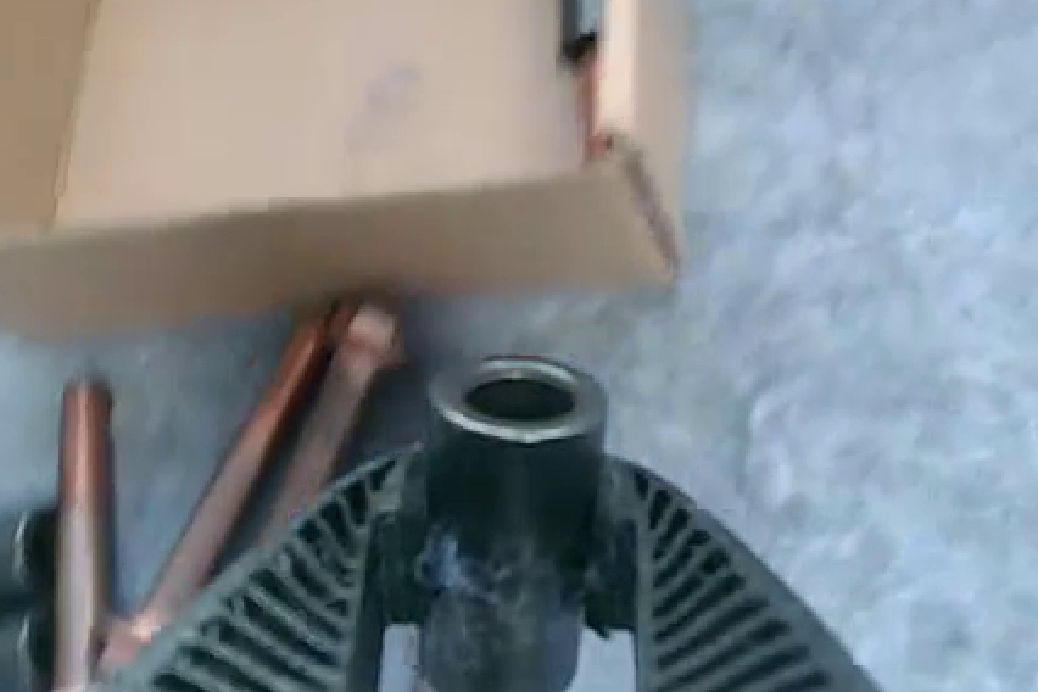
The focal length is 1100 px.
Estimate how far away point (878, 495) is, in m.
0.18
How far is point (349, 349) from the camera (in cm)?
21.1
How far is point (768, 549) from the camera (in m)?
0.18
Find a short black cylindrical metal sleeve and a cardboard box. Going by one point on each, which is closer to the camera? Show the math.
Short black cylindrical metal sleeve: pixel (517, 447), depth ≈ 10.5 cm
Cardboard box: pixel (213, 57), depth ≈ 26.0 cm
Compare the depths: 10.5 < 26.0
Closer to the camera: short black cylindrical metal sleeve
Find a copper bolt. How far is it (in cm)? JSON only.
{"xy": [191, 561], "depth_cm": 20.5}
